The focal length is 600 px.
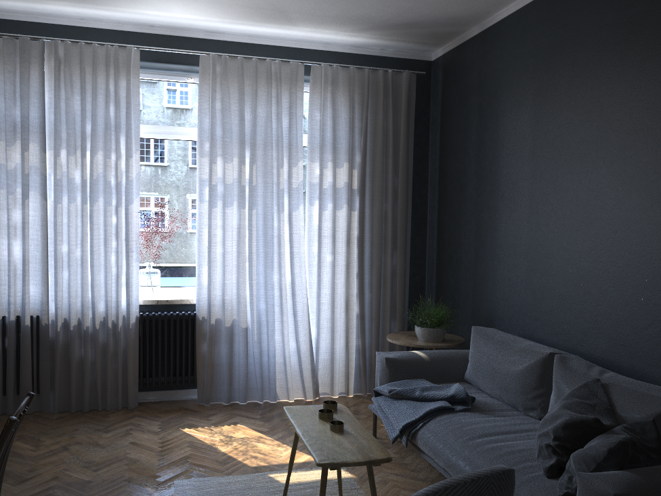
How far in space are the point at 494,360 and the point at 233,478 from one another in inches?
66.5

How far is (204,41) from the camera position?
489 cm

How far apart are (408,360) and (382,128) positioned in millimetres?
2059

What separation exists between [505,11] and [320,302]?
2597mm

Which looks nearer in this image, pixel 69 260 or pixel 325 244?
pixel 69 260

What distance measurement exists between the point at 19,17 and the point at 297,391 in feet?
11.8

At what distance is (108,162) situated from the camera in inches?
178

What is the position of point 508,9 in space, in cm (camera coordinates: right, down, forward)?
(124, -166, 421)

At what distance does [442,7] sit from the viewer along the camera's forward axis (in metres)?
4.25

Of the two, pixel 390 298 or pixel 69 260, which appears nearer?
pixel 69 260

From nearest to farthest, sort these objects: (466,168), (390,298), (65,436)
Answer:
(65,436)
(466,168)
(390,298)

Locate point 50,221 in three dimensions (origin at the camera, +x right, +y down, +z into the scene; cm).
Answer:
(-208, -20, 446)

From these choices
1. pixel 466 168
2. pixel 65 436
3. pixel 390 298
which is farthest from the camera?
pixel 390 298

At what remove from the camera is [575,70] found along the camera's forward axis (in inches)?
139

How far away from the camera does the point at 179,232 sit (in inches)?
201

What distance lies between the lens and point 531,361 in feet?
10.9

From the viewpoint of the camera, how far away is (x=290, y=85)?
4872 mm

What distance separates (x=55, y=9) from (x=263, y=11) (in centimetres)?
152

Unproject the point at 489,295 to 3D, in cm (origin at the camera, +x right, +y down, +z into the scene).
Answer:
(117, 35, 443)

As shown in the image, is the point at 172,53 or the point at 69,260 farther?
the point at 172,53

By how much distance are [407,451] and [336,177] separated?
2263 millimetres

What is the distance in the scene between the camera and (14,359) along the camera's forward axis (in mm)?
4452

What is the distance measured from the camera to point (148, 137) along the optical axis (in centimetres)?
500
